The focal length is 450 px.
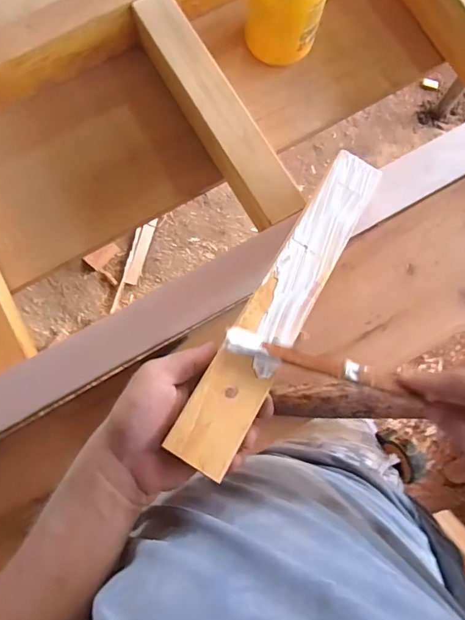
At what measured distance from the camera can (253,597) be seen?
0.904ft

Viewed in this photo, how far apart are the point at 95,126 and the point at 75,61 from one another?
8.2cm

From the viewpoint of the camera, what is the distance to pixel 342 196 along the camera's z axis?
1.424ft

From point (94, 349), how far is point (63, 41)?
0.376 meters

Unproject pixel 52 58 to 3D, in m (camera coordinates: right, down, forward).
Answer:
(-0.224, -0.312, 0.528)

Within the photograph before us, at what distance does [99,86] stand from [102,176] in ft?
0.408

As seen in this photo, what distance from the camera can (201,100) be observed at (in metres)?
0.497

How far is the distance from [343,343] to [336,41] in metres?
0.406

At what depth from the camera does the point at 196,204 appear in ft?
4.711

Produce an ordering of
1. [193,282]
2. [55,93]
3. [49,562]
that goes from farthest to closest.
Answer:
1. [55,93]
2. [193,282]
3. [49,562]

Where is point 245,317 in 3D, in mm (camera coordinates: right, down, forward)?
(11, 5, 384)

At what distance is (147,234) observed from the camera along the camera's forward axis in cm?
142.0

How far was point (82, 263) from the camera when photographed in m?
1.398

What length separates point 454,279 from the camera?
0.527 metres

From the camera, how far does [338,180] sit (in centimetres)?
43.8

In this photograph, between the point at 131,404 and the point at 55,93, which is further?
the point at 55,93

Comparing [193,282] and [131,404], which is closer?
[131,404]

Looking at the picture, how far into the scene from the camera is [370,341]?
0.521 metres

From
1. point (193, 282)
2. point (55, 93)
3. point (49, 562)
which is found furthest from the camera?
point (55, 93)

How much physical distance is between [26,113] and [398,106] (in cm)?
124.8

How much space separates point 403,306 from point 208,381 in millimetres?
273

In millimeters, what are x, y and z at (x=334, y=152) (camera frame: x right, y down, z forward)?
(341, -528, 1470)

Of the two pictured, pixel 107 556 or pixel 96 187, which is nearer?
pixel 107 556
